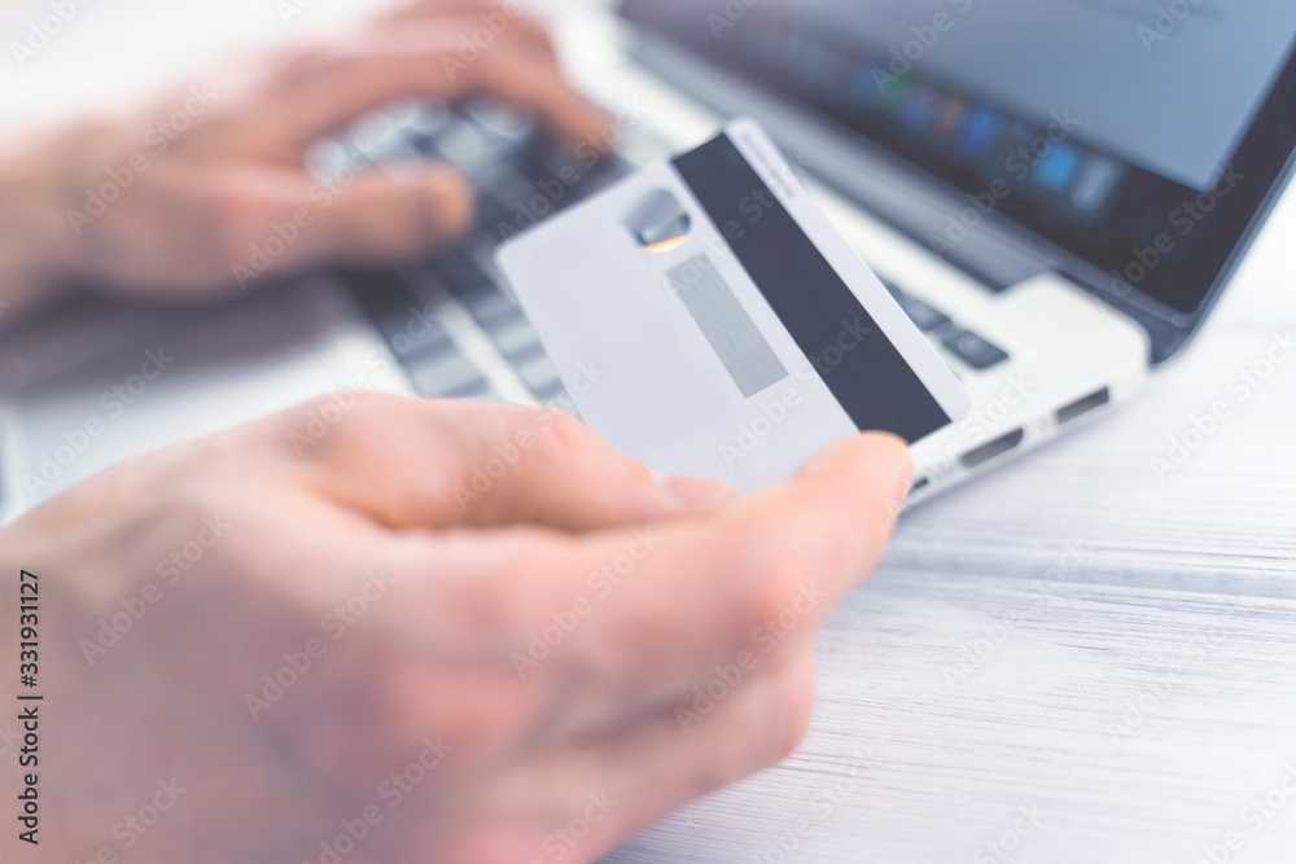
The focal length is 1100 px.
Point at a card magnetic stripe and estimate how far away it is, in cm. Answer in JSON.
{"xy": [809, 295], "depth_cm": 20.9}
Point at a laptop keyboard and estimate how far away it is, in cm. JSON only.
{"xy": [468, 288], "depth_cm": 30.3}
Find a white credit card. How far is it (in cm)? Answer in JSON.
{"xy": [723, 318], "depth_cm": 21.8}
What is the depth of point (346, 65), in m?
0.36
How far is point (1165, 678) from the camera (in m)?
0.20
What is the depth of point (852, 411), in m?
0.20
